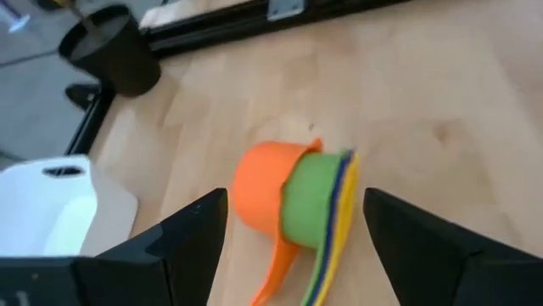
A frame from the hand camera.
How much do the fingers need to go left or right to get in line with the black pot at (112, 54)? Left 23.4 centimetres
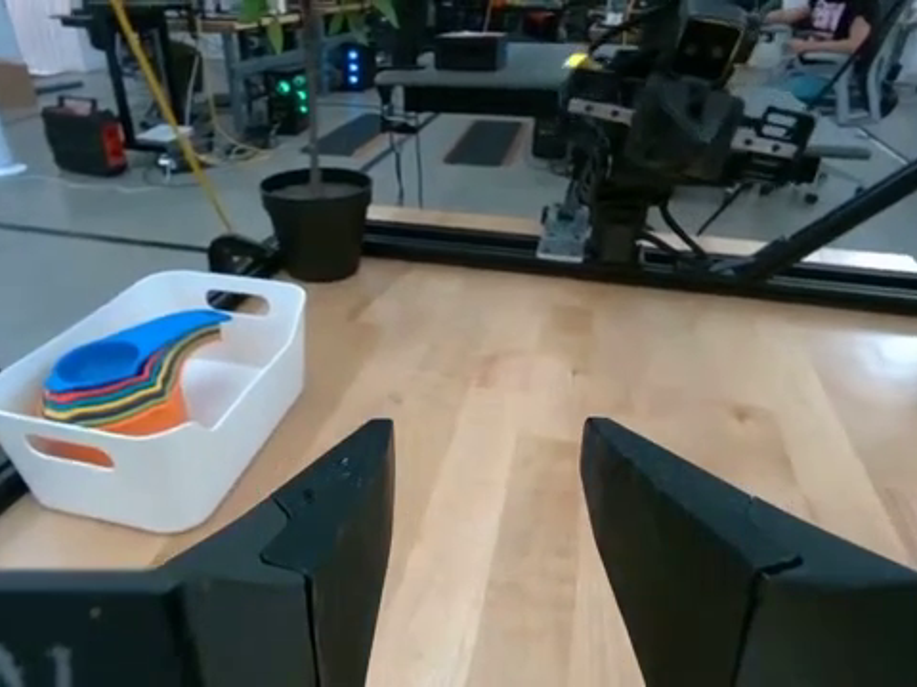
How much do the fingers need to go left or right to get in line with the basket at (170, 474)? Left 15.6 centimetres
